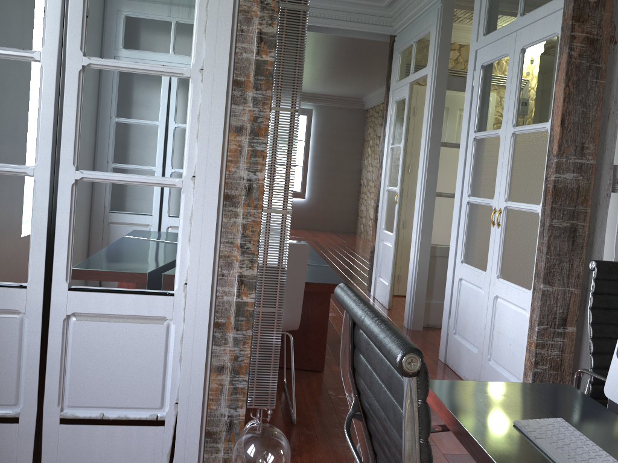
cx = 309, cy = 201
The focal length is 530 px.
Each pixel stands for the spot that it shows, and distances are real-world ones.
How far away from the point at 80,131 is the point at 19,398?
1.06 metres

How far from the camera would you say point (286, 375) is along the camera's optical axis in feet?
10.7

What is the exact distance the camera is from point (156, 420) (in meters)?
2.14

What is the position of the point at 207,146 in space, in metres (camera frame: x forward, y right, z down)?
(2.08, -0.40, -0.21)

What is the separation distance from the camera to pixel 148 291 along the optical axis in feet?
6.92

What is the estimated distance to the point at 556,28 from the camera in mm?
2728

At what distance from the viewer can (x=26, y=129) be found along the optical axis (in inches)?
79.4

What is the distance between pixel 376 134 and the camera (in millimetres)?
10936

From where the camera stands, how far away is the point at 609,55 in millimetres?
2221

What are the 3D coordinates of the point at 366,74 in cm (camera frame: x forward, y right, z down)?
(902, 96, -215)

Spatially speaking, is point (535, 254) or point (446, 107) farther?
point (446, 107)

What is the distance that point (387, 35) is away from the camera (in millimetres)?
5910

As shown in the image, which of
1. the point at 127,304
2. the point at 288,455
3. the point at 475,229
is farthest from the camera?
the point at 475,229

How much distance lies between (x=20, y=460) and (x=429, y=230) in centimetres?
332

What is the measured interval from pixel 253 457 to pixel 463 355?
199 centimetres

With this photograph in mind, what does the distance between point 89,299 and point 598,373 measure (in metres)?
1.87

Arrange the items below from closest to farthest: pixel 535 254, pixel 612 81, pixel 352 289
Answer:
1. pixel 352 289
2. pixel 612 81
3. pixel 535 254

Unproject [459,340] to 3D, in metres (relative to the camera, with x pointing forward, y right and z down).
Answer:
(3.56, 1.00, 0.93)

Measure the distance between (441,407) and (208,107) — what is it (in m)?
1.37

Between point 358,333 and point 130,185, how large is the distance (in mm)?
1326

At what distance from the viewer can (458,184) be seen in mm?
3733

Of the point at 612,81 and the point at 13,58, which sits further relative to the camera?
the point at 612,81
